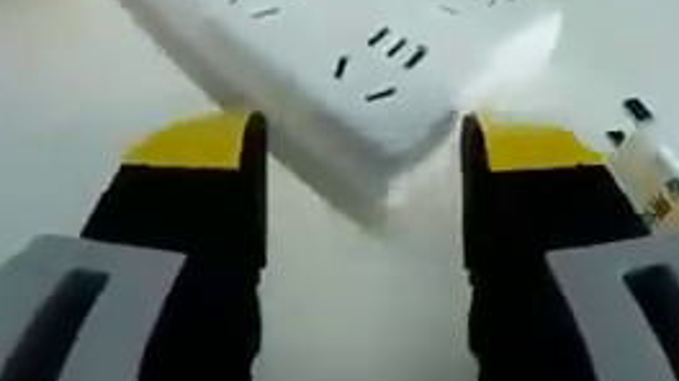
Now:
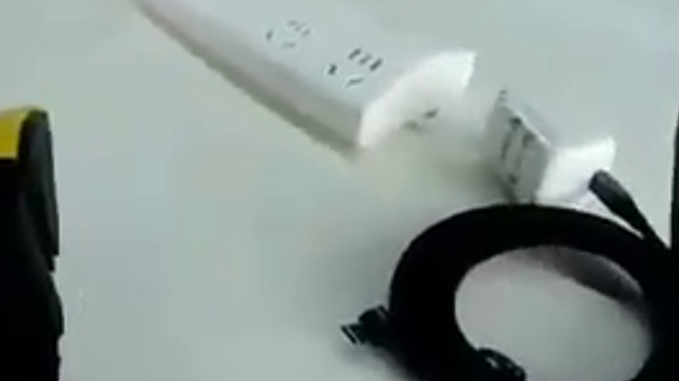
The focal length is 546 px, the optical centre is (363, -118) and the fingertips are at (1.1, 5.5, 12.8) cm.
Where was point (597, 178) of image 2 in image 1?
out of view
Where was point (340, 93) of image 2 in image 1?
[357, 114]
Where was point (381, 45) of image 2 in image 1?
[421, 16]
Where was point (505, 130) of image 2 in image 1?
[659, 189]
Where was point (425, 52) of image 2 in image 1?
[495, 31]
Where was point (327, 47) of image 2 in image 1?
[335, 24]
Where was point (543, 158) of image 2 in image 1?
out of view
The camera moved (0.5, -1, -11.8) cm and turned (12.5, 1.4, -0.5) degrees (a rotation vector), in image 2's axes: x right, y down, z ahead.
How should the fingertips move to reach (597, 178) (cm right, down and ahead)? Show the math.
Match in image 1: out of view, so can't triangulate
Depth by eye ~ 17.3 cm
Right of the camera ~ 9.0 cm
Down from the camera ~ 11.4 cm
Offset = (right, down, depth) - fingertips = (9.0, 11.4, 17.3) - (1.1, 5.5, 12.8) = (7.9, 5.9, 4.5) cm
Is that point where the fingertips would close? no
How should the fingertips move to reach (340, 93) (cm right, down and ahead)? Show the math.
Match in image 1: (357, 114)
Lens distortion: noticeable, but triangulation still works here
Without the rotation = (357, 114) rotated by (-12.5, -1.4, 0.5) degrees = (339, 272)
Disparity in y = 272 - 93 = 179 px
Pixels from centre = 272 - (-118) = 390 px
Depth = (focal length * move down - pixels from centre * move ahead) / disparity = (546 * (-1) - 390 * (-11.8)) / 179 = (-546 - (-4602)) / 179 = 4056 / 179 = 22.7 cm
Right of the camera ~ -1.0 cm
Down from the camera ~ 9.3 cm
Offset = (right, down, depth) - fingertips = (-1.0, 9.3, 22.7) - (1.1, 5.5, 12.8) = (-2.1, 3.8, 9.9) cm
Is that point where the fingertips would close? no
